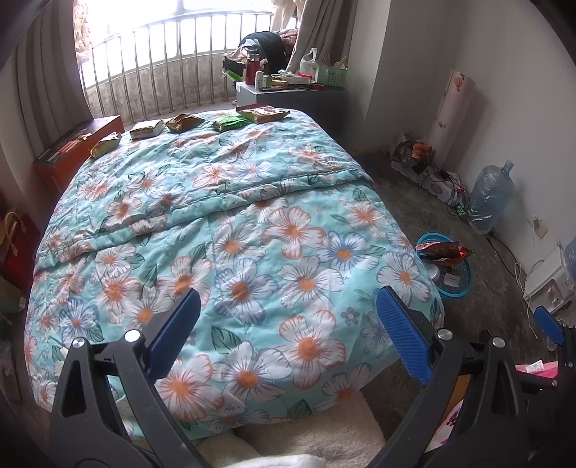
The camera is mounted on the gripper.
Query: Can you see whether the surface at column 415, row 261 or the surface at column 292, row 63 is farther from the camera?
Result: surface at column 292, row 63
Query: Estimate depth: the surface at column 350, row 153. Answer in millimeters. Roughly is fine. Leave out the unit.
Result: 1391
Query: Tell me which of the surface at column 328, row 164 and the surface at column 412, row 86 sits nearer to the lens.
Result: surface at column 328, row 164
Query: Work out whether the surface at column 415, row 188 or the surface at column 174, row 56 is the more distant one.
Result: surface at column 174, row 56
